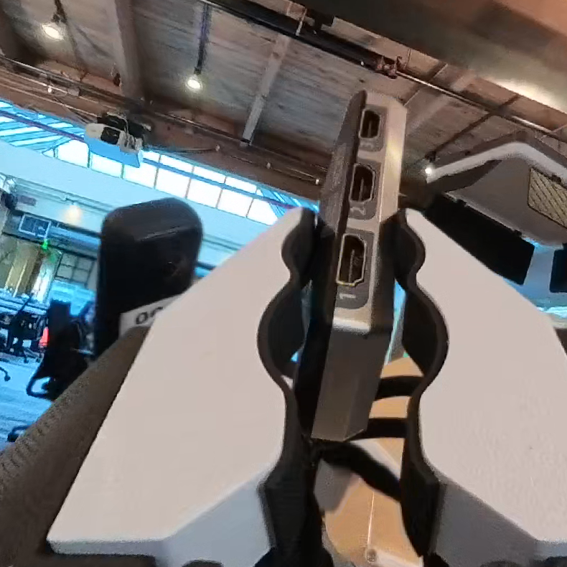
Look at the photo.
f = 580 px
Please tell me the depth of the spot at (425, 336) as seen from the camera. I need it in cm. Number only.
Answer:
9.8
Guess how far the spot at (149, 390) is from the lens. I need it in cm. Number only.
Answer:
8.7
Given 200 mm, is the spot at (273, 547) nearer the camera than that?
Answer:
yes
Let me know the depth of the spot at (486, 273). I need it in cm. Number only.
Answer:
10.4
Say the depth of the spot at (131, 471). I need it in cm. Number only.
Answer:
7.5
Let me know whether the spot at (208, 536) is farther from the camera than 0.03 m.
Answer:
yes
